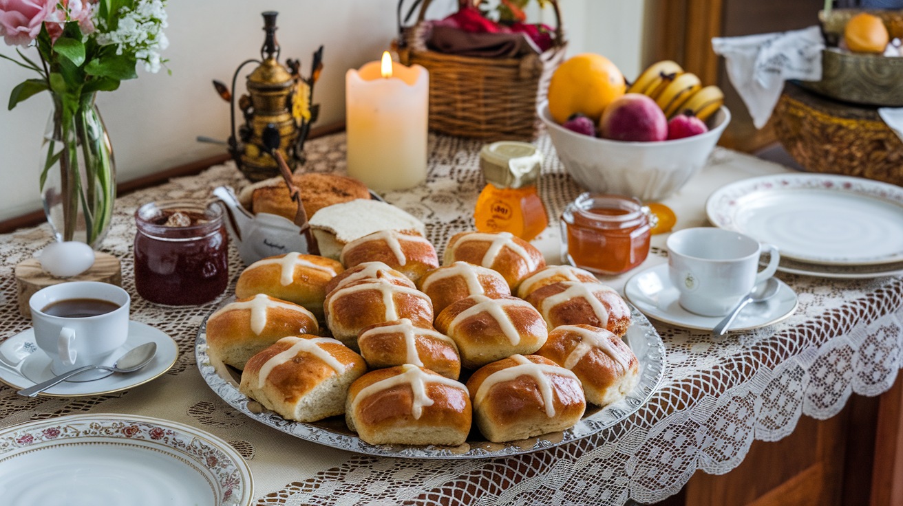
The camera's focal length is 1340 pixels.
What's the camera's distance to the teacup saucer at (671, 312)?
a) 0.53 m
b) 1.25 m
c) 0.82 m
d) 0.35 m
b) 1.25 m
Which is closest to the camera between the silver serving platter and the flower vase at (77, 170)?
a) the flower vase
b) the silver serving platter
b) the silver serving platter
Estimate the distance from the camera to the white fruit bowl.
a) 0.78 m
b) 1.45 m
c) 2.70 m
b) 1.45 m
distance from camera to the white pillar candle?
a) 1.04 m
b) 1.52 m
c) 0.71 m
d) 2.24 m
b) 1.52 m
